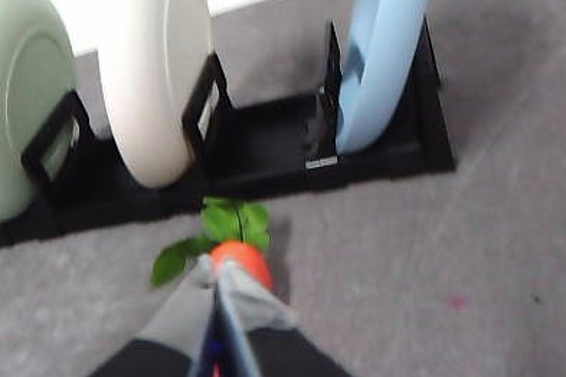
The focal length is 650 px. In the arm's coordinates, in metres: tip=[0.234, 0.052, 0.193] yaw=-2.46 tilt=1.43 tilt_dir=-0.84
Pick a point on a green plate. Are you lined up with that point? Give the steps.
Green plate: at (5, 115)
Where the gripper would land if it went straight down: below the picture
Gap right in the picture: about -0.179 m
Gap up in the picture: about 0.313 m
Picture right, in the arm's axes = (cos(yaw), sin(yaw)) = (cos(-2.46), sin(-2.46)) = (-0.777, -0.630)
Picture up, in the arm's axes = (-sin(yaw), cos(yaw)) = (0.630, -0.777)
Move = gap right * picture right + gap up * picture up = -0.179 * (-0.777, -0.630) + 0.313 * (0.630, -0.777) = (0.336, -0.130) m
New position = tip + move = (0.234, 0.052) + (0.336, -0.130) = (0.570, -0.078) m
Length of the move = sqrt(0.336^2 + (-0.130)^2) = 0.360 m
Lined up (within 0.02 m)? 0.360 >= 0.02, so no
